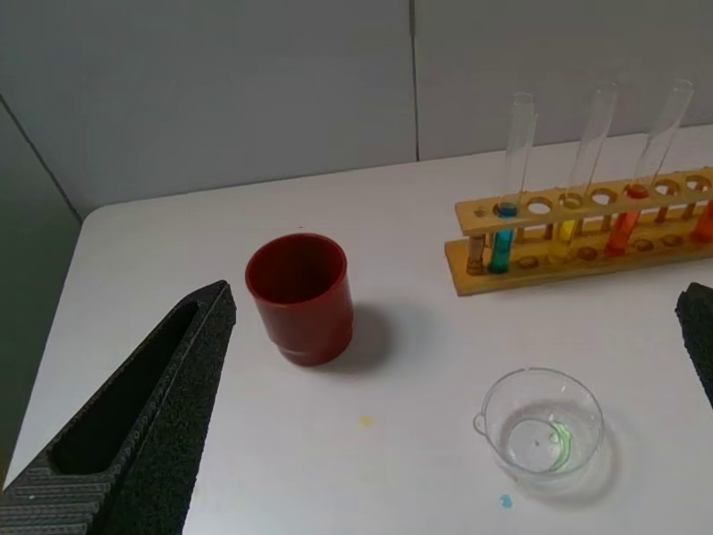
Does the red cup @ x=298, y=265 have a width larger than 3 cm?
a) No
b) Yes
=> b
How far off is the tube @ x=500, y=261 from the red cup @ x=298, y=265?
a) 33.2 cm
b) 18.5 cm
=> b
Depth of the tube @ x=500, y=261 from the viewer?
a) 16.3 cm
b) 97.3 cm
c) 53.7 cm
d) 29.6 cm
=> c
